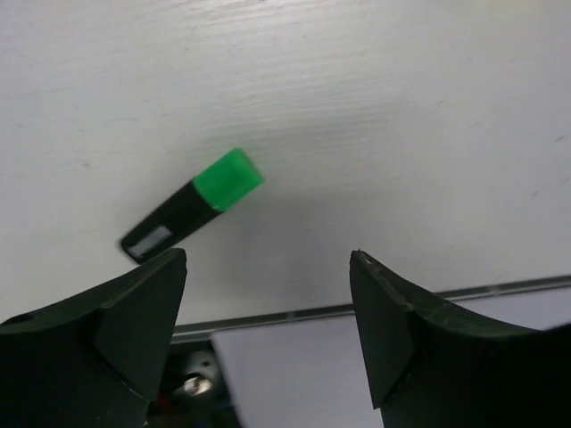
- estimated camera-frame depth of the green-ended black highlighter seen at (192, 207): 213 mm
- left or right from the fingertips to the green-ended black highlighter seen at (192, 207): left
